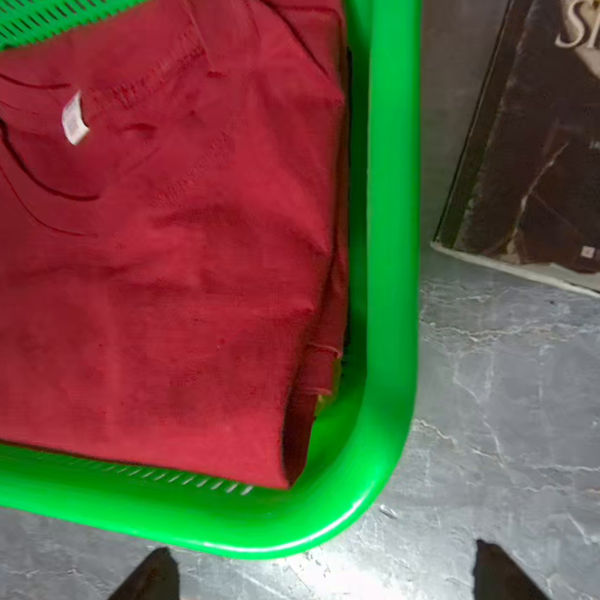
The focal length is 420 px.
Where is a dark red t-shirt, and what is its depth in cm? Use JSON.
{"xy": [149, 324], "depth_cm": 21.5}
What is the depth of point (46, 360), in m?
0.234
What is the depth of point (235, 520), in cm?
15.9
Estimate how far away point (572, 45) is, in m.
0.195
